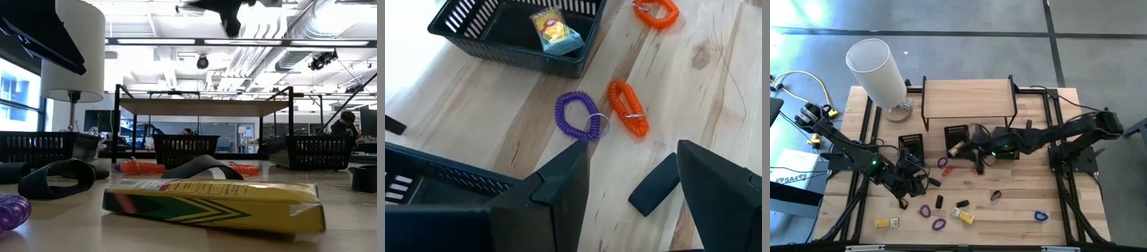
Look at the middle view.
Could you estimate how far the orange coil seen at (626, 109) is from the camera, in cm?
25 centimetres, roughly.
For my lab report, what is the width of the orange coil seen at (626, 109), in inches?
roughly 1 inch
